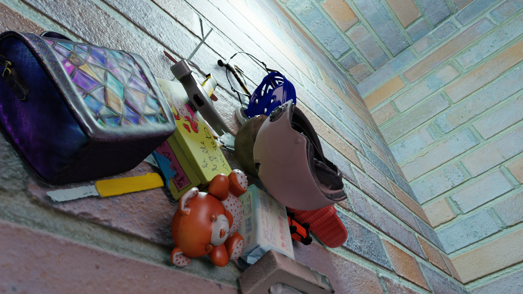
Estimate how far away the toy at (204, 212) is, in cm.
62.3
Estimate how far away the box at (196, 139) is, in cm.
70.2
